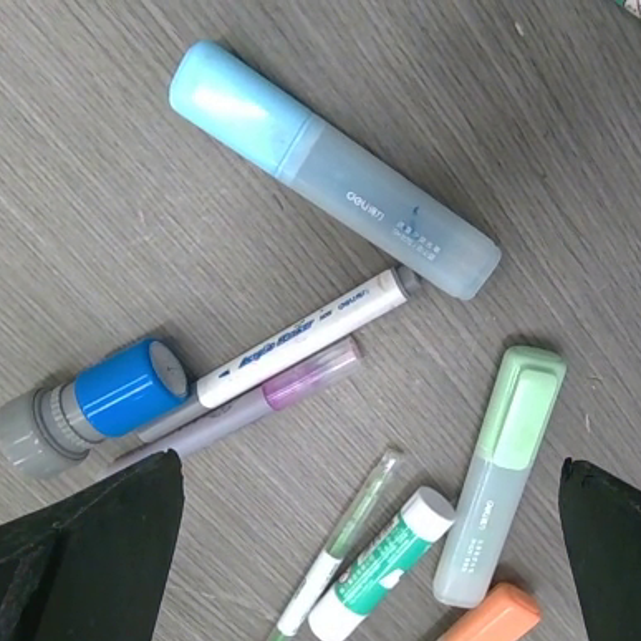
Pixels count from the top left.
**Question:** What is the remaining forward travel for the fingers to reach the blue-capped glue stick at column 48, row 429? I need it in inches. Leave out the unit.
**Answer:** 2

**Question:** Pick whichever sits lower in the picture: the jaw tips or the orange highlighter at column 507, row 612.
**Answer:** the orange highlighter at column 507, row 612

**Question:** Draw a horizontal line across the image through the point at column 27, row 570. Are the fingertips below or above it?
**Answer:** above

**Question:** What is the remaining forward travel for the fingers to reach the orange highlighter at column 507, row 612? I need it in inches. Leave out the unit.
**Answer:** 1

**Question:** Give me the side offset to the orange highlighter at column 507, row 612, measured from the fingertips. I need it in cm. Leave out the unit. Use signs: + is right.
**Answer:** 6

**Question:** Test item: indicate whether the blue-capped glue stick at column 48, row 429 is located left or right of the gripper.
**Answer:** left

